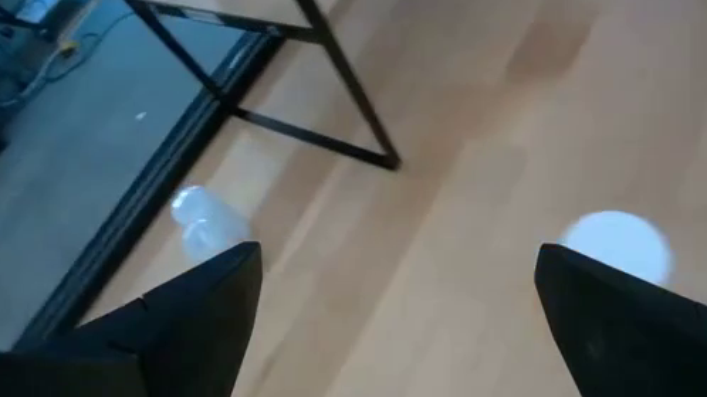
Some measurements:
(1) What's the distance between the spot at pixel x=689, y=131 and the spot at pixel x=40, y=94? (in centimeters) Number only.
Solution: 301.4
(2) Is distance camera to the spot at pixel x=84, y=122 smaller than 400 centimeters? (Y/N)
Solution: Y
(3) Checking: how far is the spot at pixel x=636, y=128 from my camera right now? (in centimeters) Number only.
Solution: 30.9
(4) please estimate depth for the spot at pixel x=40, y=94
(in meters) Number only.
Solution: 2.525
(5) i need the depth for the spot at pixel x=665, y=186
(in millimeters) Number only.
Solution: 285
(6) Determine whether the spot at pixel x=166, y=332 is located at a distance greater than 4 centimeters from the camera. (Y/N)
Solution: Y
